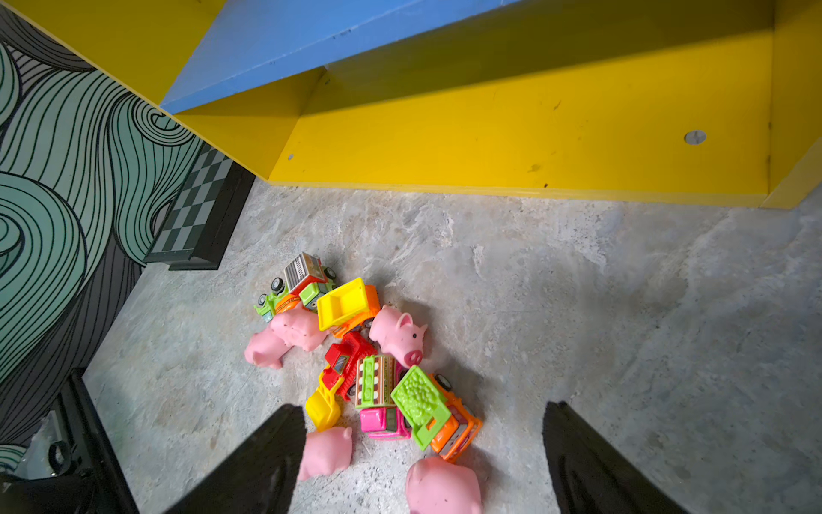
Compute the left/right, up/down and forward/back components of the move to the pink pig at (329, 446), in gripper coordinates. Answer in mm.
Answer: 62 millimeters left / 112 millimeters down / 59 millimeters forward.
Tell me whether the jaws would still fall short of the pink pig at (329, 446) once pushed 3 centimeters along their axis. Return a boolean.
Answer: True
